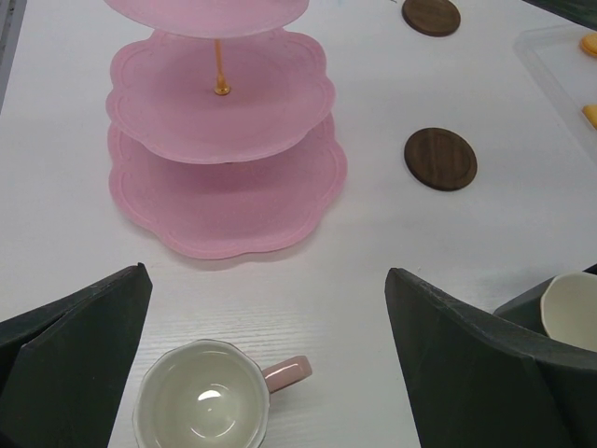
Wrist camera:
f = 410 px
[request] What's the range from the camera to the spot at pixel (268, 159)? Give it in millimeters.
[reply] 458 millimeters
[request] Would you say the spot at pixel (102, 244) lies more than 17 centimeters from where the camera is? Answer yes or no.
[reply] yes
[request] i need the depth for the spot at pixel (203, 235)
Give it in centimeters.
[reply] 41 centimeters
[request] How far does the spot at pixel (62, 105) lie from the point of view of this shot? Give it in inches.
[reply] 18 inches
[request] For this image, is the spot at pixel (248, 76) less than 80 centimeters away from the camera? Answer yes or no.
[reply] yes
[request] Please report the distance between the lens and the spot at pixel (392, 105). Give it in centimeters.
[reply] 53 centimeters
